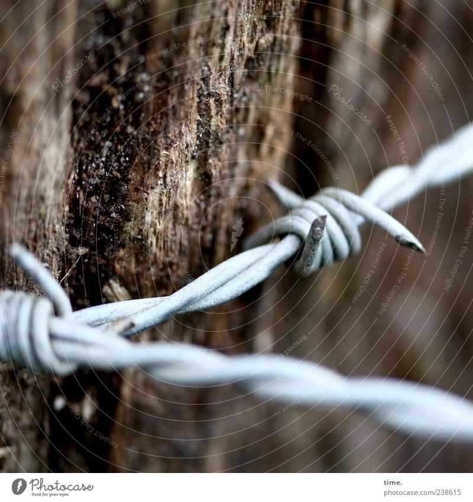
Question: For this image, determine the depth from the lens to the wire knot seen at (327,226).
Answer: Maybe 10.2cm.

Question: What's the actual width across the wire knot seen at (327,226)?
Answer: Somewhere near 1.2cm.

